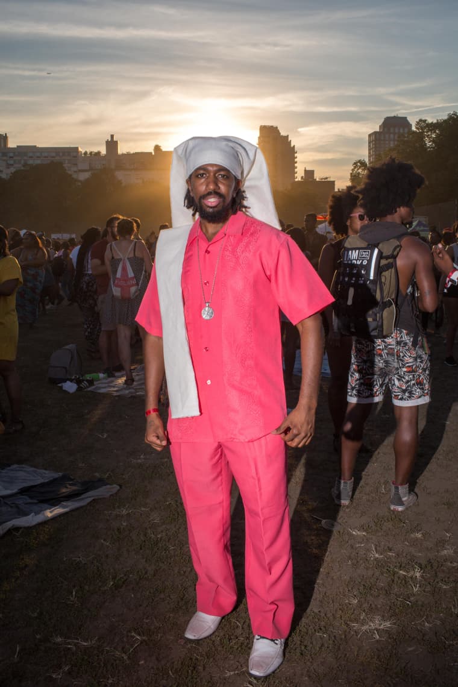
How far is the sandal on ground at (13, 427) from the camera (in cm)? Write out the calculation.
Edges: (2, 429), (24, 427)
Real size ≈ 22.3 cm
Apparent size = √((24 - 2)² + (429 - 427)²) = 22 px
Focal length ≈ 690 px
Depth = focal length × real size / apparent size = 690 × 22.3 / 22 = 699.4 cm
